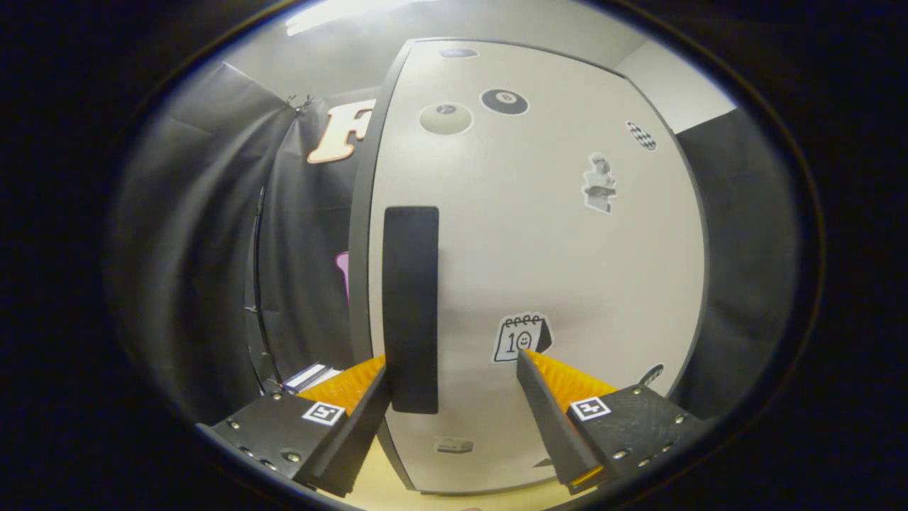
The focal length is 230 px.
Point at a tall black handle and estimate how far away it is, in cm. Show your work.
Position in the image: (411, 305)
Opposite edges: (383, 310), (437, 310)
Apparent size = 437 - 383 = 54 px
Physical size ≈ 2.9 cm
Depth = focal length * physical size / apparent size = 230 * 2.9 / 54 = 12.4 cm
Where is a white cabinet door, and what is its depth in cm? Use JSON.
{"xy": [552, 248], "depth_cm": 15.5}
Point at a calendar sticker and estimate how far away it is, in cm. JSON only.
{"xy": [522, 338], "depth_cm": 15.5}
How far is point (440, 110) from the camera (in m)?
0.155
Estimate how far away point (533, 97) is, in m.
0.158
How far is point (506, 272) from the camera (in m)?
0.154
